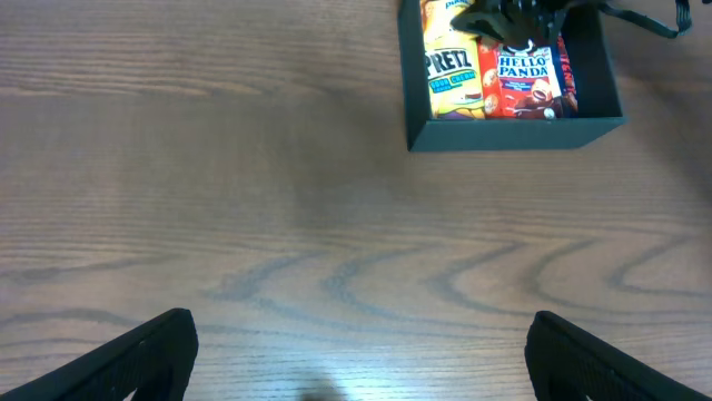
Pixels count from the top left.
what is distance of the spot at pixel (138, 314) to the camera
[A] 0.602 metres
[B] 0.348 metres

B

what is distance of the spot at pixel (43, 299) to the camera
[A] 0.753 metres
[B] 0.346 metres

B

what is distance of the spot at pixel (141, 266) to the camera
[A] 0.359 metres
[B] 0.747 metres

A

